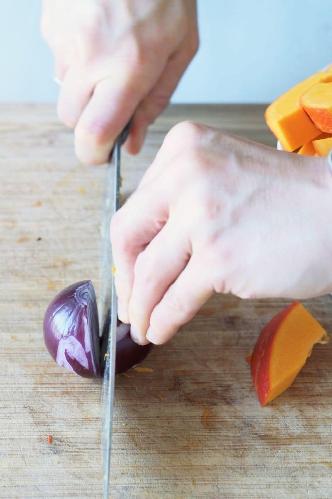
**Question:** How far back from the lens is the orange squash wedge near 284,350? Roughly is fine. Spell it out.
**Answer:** forty-eight centimetres

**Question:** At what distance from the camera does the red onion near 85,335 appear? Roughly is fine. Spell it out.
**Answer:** forty-five centimetres

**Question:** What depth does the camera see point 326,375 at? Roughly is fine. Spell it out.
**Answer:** forty-nine centimetres

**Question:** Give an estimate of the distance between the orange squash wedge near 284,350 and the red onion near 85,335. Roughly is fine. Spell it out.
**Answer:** thirteen centimetres

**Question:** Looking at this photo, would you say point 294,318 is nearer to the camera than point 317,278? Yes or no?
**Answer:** no

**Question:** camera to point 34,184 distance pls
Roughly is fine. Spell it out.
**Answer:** sixty-one centimetres

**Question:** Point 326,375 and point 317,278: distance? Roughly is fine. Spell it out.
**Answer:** twelve centimetres

